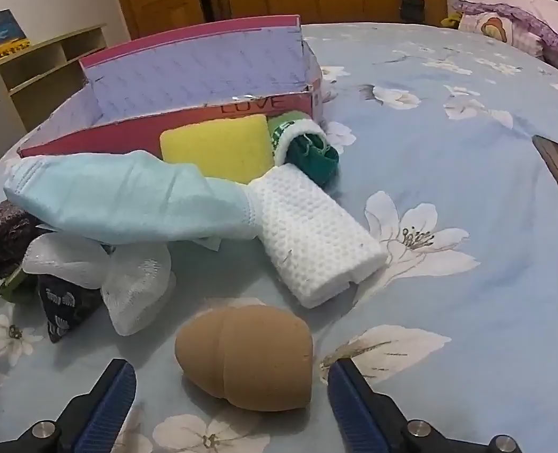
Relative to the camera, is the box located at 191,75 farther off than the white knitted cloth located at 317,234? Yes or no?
Yes

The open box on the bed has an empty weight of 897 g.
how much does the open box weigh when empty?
The open box weighs 897 g when empty.

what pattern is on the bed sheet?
It has large white flowers on a light blue background.

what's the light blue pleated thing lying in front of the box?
a disposable face mask

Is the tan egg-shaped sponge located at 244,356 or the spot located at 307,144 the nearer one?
The tan egg-shaped sponge

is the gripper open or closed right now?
The gripper is open.

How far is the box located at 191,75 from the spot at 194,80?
Approx. 0.3 inches

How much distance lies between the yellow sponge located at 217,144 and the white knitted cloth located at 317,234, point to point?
Approx. 3.3 inches

